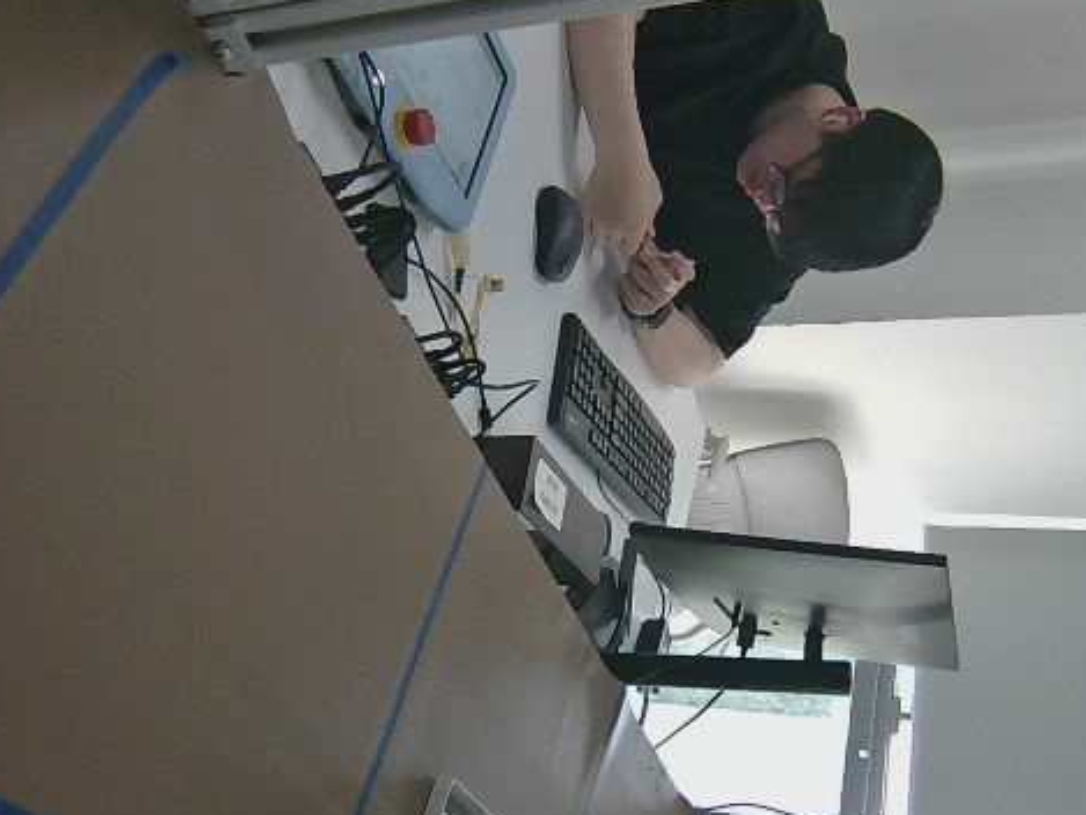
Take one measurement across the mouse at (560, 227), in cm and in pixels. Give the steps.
True span: about 10.1 cm
Edge pixels: (560, 188), (560, 281)
Apparent span = 281 - 188 = 93 px
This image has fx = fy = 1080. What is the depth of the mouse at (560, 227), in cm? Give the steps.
Distance from the camera = focal length * true span / apparent span = 1080 * 10.1 / 93 = 117.3 cm
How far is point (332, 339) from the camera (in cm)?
67.2
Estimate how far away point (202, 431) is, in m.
0.569
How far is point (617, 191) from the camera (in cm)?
126.5
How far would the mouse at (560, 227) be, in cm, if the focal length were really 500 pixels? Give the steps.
Distance from the camera = focal length * true span / apparent span = 500 * 10.1 / 93 = 54.3 cm
